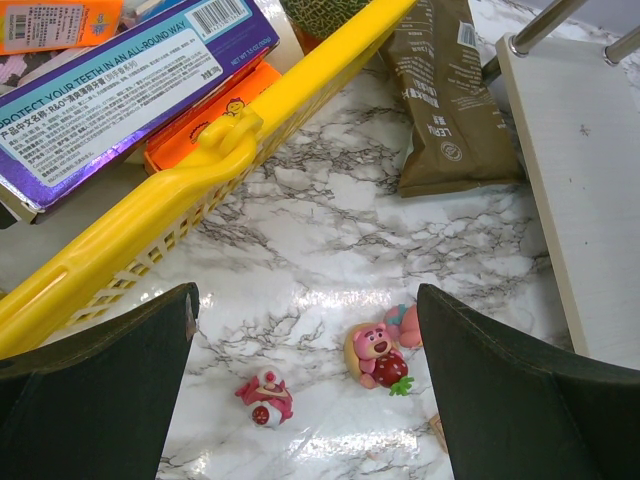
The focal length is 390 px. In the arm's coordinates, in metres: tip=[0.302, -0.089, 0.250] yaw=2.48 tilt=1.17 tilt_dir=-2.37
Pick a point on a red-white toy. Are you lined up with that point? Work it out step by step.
Red-white toy: at (267, 399)
Spot straight below the gripper: (239, 330)
Error right in the image ≈ 0.019 m
Error up in the image ≈ -0.056 m
Image right, in the arm's axes = (cos(yaw), sin(yaw)) = (cos(2.48), sin(2.48)) = (-0.789, 0.614)
Image up, in the arm's axes = (-sin(yaw), cos(yaw)) = (-0.614, -0.789)
Move = error right × image right + error up × image up = 0.019 × (-0.789, 0.614) + (-0.056) × (-0.614, -0.789) = (0.019, 0.056) m
New position = tip + move = (0.302, -0.089) + (0.019, 0.056) = (0.321, -0.033) m
Length of the move = √(0.019² + 0.056²) = 0.059 m
Lined up (within 0.02 m)? 0.059 ≥ 0.02, so no
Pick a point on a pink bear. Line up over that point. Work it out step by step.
Pink bear: at (379, 354)
Spot straight below the gripper: (239, 330)
Error right in the image ≈ 0.125 m
Error up in the image ≈ -0.022 m
Image right, in the arm's axes = (cos(yaw), sin(yaw)) = (cos(2.48), sin(2.48)) = (-0.789, 0.614)
Image up, in the arm's axes = (-sin(yaw), cos(yaw)) = (-0.614, -0.789)
Move = error right × image right + error up × image up = 0.125 × (-0.789, 0.614) + (-0.022) × (-0.614, -0.789) = (-0.085, 0.094) m
New position = tip + move = (0.302, -0.089) + (-0.085, 0.094) = (0.217, 0.005) m
Length of the move = √((-0.085)² + 0.094²) = 0.127 m
Lined up before the move (within 0.02 m)? 0.127 ≥ 0.02, so no
